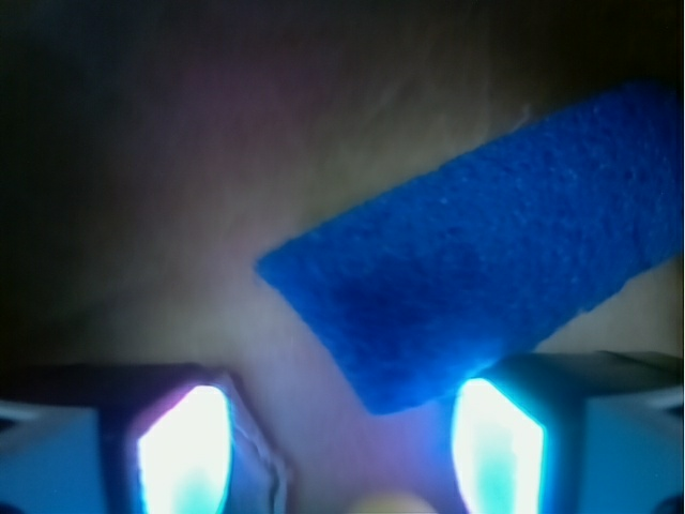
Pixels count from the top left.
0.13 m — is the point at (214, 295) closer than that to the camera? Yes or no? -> Yes.
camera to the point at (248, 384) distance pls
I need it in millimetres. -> 64 mm.
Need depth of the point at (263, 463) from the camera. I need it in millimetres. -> 64 mm.
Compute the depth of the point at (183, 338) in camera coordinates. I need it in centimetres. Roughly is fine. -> 6 cm.
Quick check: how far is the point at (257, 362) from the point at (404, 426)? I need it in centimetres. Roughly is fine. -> 3 cm.
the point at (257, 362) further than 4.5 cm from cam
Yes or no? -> Yes.
